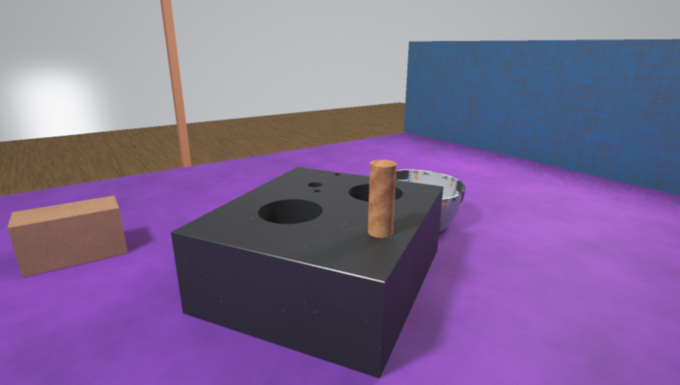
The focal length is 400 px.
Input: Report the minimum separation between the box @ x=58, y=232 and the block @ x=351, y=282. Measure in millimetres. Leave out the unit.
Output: 124
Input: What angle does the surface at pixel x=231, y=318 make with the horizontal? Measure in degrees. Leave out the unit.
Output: 90
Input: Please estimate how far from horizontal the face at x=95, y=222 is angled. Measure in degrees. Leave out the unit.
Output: 90
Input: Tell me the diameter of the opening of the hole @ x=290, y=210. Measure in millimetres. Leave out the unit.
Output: 54
